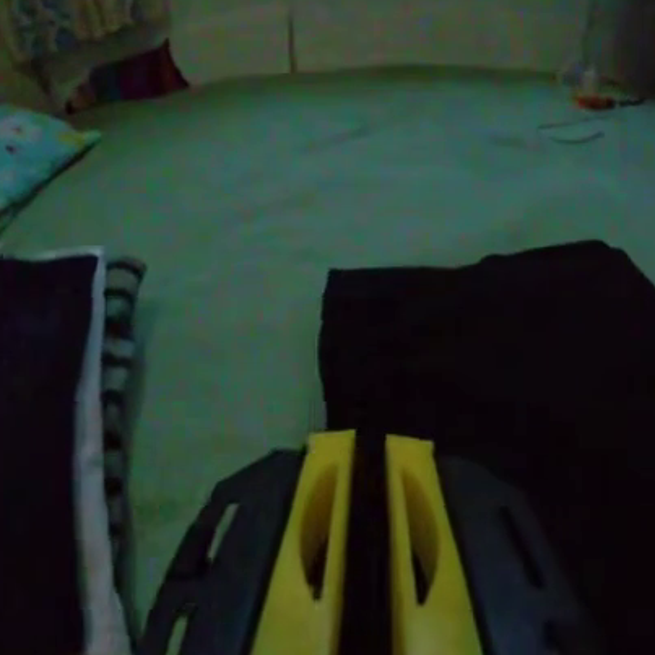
the spot at pixel 10,280 z distance from camera (millimetres) ... 403
the spot at pixel 86,298-the spot at pixel 455,225 closer to camera ... spot at pixel 86,298
foreground pick, the spot at pixel 8,555 vs the spot at pixel 559,86 ... spot at pixel 8,555
spatial distance the spot at pixel 59,410 to the spot at pixel 559,86 (millimetres) ... 1736
the spot at pixel 8,555 ↔ the spot at pixel 86,298 distance (millimetres) ... 250
foreground pick, the spot at pixel 59,410 vs the spot at pixel 343,186 ... spot at pixel 59,410
